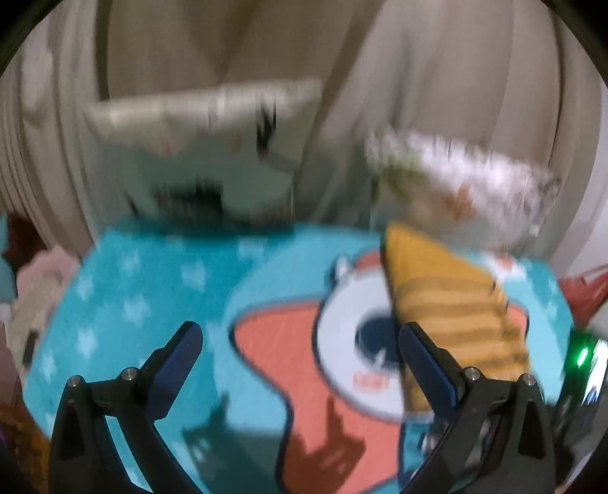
1. Depth to pixel (169, 245), please.
38.4 centimeters
2. Where along the depth axis is pixel (358, 413), counting from the camera?
21.5 centimeters
3. Depth of pixel (191, 433) from the viewer?
18.3 centimeters
4. hey which is further back, pixel (491, 181) or pixel (260, 377)
Pixel (491, 181)
5. Compute the depth of pixel (489, 356) in camera coordinates.
20.5 centimeters
